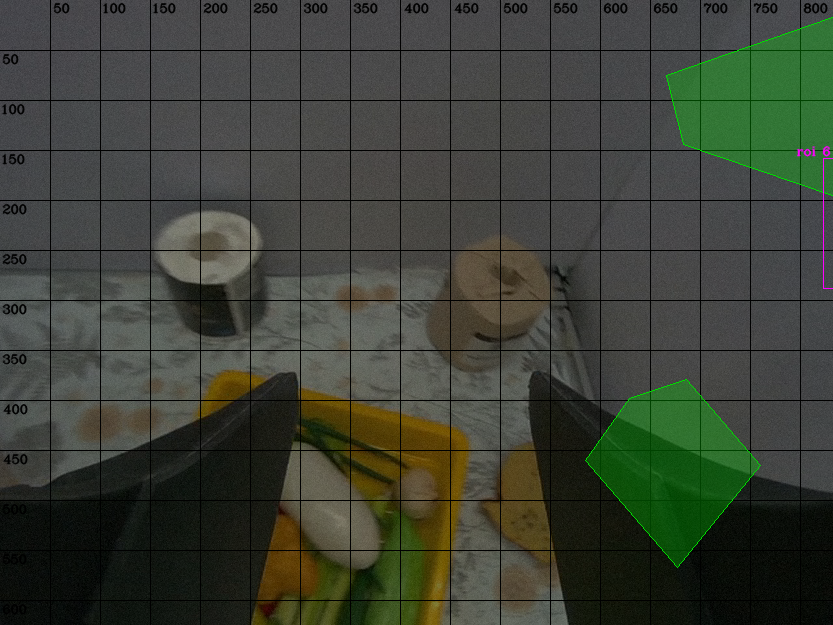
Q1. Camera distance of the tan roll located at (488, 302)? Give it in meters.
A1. 0.503 meters

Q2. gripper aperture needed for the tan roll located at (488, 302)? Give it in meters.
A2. 0.098 meters

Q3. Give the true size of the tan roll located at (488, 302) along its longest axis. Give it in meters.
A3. 0.153 meters

